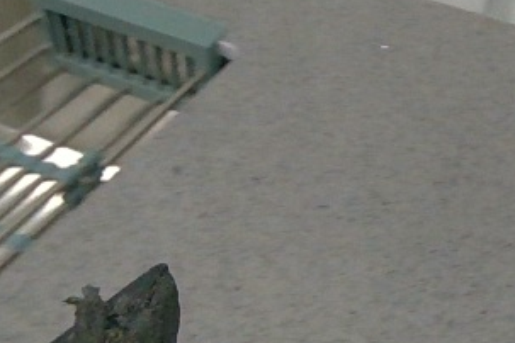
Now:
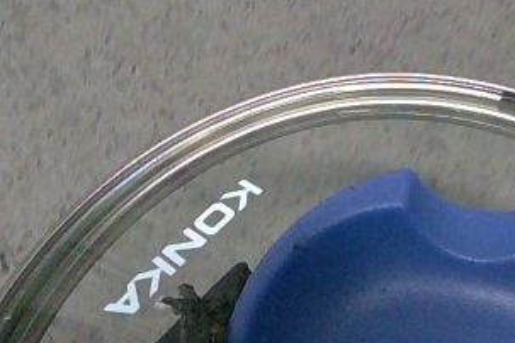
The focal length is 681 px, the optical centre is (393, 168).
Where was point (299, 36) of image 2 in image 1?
[396, 109]
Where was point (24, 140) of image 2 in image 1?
[264, 136]
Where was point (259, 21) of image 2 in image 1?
[377, 100]
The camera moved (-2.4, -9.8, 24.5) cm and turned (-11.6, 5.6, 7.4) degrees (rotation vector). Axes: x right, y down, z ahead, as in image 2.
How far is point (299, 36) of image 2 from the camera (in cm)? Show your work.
Same point in image 1: (396, 109)
Lens distortion: small
With the camera's turn undone = (396, 109) rotated by (11.6, -5.6, -7.4) degrees = (311, -30)
Disparity in y = -30 - 36 = -66 px
Pixels from centre = -30 - 168 = -198 px
Depth = (focal length * move down - pixels from centre * move ahead) / disparity = (681 * (-9.8) - (-198) * 24.5) / (-66) = (-6673.8 - (-4851)) / (-66) = -1822.8 / (-66) = 27.6 cm
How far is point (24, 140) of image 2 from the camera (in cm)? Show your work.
Same point in image 1: (264, 136)
Lens distortion: small
With the camera's turn undone = (264, 136) rotated by (11.6, -5.6, -7.4) degrees = (176, 15)
Disparity in x = 176 - 24 = 152 px
Pixels from centre = 176 - 393 = -217 px
Depth = (focal length * move right - pixels from centre * move ahead) / disparity = (681 * (-2.4) - (-217) * 24.5) / 152 = (-1634.4 - (-5316.5)) / 152 = 3682.1 / 152 = 24.2 cm
